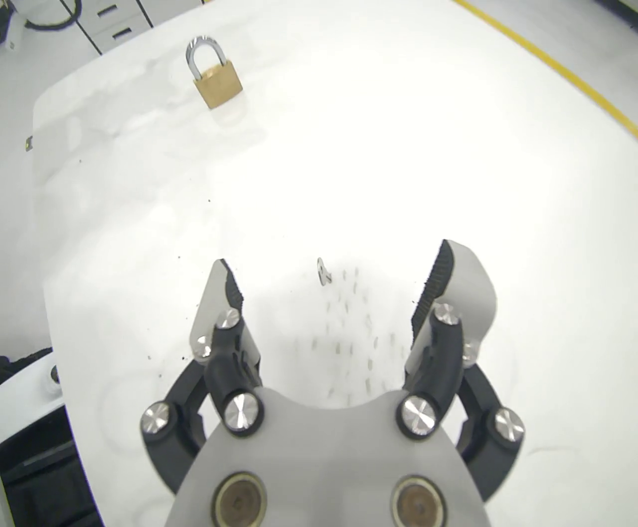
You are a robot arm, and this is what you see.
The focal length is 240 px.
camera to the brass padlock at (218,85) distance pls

I'd estimate 9.7 inches.

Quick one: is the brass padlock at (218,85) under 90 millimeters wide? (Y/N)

Y

